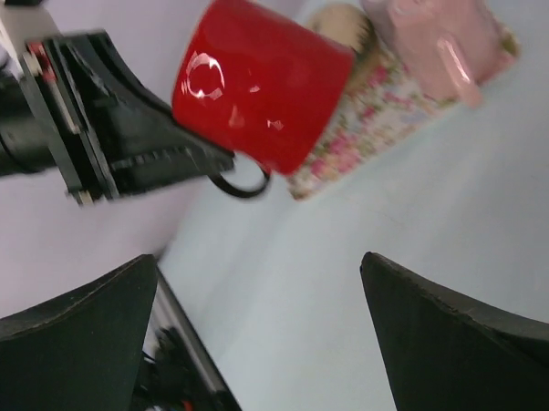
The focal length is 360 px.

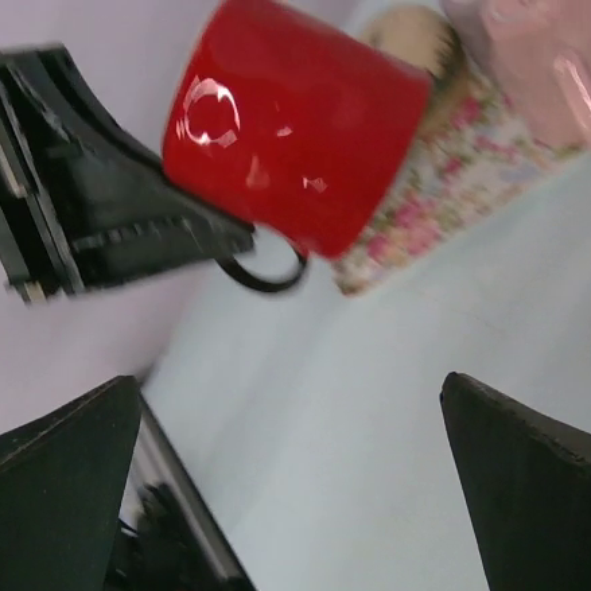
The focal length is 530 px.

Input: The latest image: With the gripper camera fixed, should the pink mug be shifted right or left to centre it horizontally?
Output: Left
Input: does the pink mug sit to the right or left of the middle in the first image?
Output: Right
